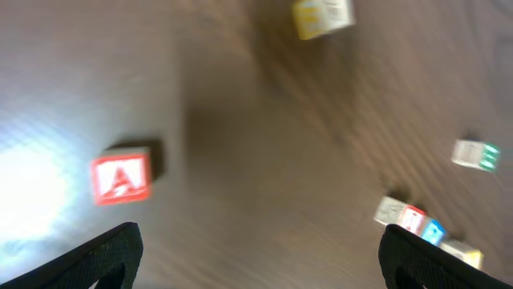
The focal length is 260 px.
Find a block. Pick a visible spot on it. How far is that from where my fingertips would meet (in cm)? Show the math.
Where the fingertips would meet: at (255, 237), depth ≈ 9.5 cm
Block: at (476, 155), depth ≈ 30.6 cm
Ahead = object depth - fingertip depth = 30.6 - 9.5 = 21.1 cm
Right of the fingertips ≈ 26.0 cm
Down from the fingertips ≈ -2.2 cm
Distance = √(ahead² + right² + down²) = √(21.1² + 26.0² + (-2.2)²) = 33.6 cm
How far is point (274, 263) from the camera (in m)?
0.251
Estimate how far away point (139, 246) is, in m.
0.096
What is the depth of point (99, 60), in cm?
17.4
